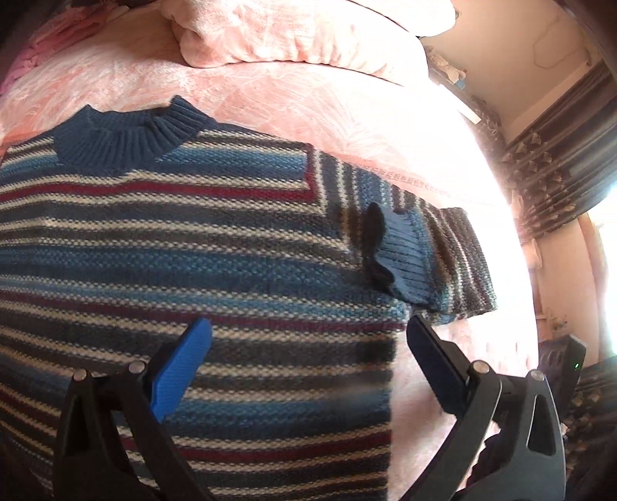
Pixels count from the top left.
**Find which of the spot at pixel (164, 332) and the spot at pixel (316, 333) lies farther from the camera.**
The spot at pixel (316, 333)

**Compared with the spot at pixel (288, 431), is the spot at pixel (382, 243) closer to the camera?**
No

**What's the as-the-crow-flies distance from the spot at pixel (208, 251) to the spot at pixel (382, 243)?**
14.2 cm

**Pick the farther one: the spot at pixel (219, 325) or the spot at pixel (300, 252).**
The spot at pixel (300, 252)

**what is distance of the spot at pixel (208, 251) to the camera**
16.0 cm

